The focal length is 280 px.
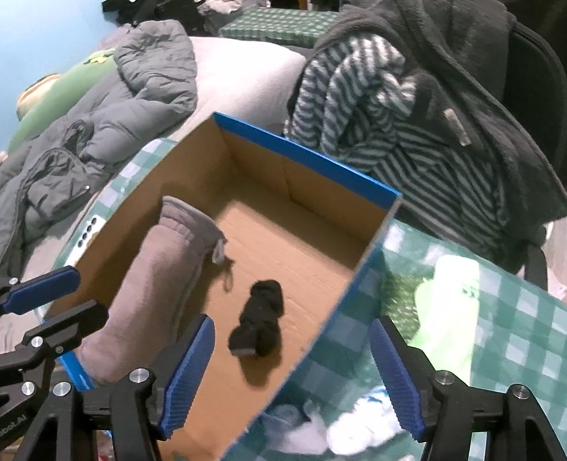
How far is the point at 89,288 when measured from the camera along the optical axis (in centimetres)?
25.9

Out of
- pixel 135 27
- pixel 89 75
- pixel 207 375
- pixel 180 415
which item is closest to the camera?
pixel 180 415

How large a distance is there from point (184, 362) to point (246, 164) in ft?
0.97

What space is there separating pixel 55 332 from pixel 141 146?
0.85m

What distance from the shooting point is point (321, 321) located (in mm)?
280

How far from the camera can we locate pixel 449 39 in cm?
30.9

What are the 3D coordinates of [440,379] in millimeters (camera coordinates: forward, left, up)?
(68, -48, -45)

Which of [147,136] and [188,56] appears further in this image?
[188,56]

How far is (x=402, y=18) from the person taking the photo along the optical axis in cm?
30.8

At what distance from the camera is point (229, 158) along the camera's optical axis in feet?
1.18

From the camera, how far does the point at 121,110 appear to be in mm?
762

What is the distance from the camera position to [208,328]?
0.11 metres

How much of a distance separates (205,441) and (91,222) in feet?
1.23

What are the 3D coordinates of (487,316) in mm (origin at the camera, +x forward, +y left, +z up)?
(248, -228, -93)

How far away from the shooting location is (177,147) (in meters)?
0.28

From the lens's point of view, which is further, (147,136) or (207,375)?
(147,136)

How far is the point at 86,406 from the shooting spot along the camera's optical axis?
0.193ft

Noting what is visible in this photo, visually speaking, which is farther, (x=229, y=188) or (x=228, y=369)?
(x=229, y=188)

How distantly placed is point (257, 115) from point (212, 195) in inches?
26.96

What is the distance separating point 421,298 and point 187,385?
248 millimetres

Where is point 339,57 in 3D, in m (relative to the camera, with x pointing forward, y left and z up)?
(0.360, -0.081, 0.258)

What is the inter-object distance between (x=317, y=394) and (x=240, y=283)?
14.7 centimetres

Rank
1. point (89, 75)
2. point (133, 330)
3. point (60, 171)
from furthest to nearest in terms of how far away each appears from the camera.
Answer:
point (89, 75) → point (60, 171) → point (133, 330)
